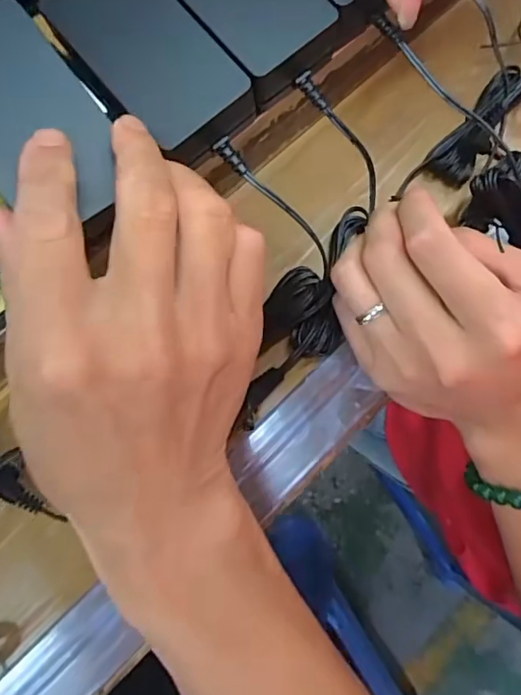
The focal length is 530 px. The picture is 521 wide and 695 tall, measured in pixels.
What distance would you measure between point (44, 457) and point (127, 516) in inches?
1.39

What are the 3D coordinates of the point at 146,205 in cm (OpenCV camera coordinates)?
(-3.7, -4.8, 16.5)

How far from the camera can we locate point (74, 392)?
0.15 metres

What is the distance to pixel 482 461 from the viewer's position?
0.884 ft

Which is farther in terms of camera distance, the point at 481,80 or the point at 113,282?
the point at 481,80

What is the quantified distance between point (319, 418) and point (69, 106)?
18.1cm

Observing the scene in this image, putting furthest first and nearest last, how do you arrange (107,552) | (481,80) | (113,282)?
(481,80) > (107,552) > (113,282)

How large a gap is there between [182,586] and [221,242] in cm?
12.0

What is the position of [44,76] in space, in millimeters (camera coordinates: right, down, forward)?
(-85, -108, 188)

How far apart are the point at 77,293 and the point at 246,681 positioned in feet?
0.50

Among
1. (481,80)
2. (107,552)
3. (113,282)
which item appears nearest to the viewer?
(113,282)

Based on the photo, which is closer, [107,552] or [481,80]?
[107,552]

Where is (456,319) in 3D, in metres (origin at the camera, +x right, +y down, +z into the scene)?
(0.077, -0.015, 0.207)

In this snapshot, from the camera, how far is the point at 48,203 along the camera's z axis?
16.5 cm

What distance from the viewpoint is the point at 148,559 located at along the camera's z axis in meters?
0.20

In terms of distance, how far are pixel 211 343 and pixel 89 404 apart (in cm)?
4.1

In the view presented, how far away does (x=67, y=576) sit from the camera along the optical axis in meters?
0.28

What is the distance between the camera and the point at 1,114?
18.7 cm

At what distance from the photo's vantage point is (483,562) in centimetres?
45.5

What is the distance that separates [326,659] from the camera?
0.24m

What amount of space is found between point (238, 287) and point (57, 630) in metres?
0.19

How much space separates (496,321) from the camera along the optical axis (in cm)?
19.7
